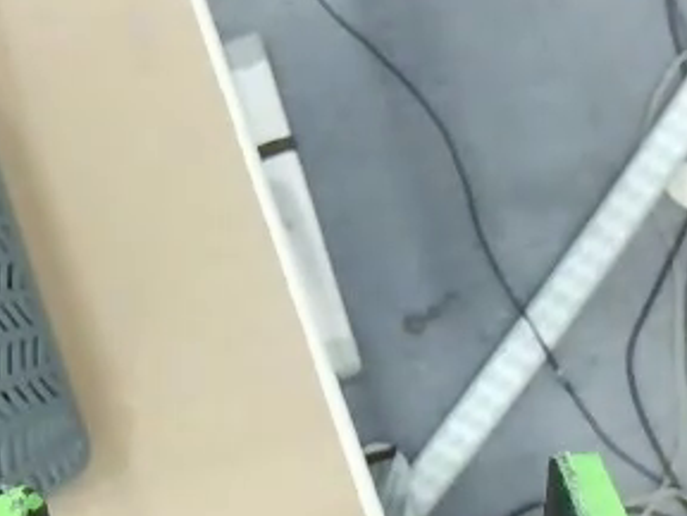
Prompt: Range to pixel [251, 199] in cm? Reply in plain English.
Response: Pixel [251, 199] sits about 37.2 cm away.

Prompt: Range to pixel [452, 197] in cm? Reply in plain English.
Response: Pixel [452, 197] sits about 126.5 cm away.

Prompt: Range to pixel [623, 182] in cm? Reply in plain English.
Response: Pixel [623, 182] sits about 119.9 cm away.

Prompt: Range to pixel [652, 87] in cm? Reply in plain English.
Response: Pixel [652, 87] sits about 121.3 cm away.

